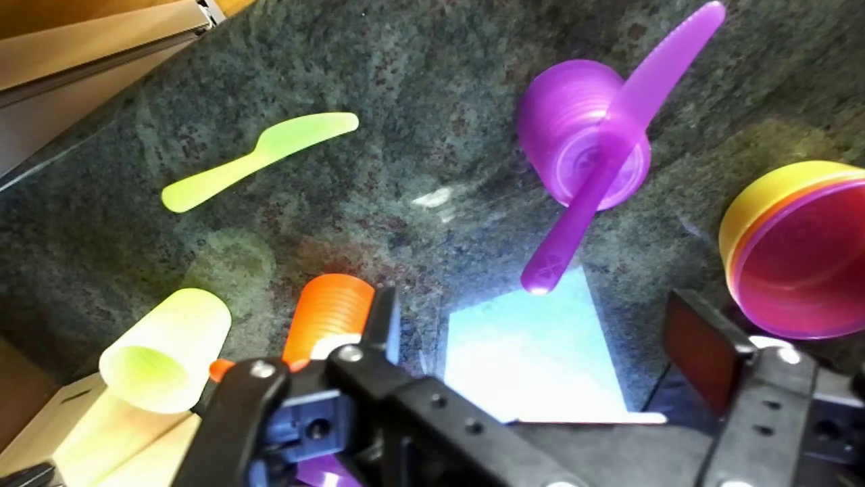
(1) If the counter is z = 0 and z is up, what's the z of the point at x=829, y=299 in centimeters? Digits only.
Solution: 3.9
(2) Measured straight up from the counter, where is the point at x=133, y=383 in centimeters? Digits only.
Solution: 8.1
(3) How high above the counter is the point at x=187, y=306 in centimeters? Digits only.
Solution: 2.8
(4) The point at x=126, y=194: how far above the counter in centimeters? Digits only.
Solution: 0.0
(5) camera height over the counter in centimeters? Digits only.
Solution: 33.7
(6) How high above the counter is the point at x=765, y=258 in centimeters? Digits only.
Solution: 1.8
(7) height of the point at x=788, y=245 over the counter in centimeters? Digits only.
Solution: 1.8
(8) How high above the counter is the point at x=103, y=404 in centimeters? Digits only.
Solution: 5.7
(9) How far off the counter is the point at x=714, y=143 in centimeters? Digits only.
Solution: 0.0
